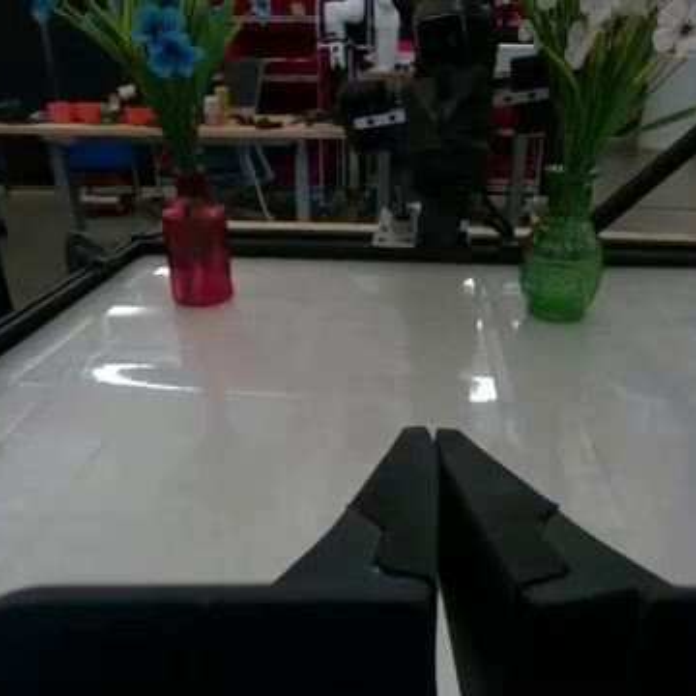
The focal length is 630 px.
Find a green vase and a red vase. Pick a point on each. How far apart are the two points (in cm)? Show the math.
Green vase: at (561, 271), depth: about 57.1 cm
Red vase: at (196, 246), depth: about 59.0 cm
Gap across the image: about 34.0 cm
Depth gap = 59.0 - 57.1 = 1.9 cm
Total distance = sqrt(gap across the image^2 + depth gap^2) = sqrt(34.0^2 + 1.9^2) = 34.1 cm
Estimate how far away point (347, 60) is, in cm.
261.0
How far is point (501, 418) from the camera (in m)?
0.43
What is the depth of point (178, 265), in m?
0.60
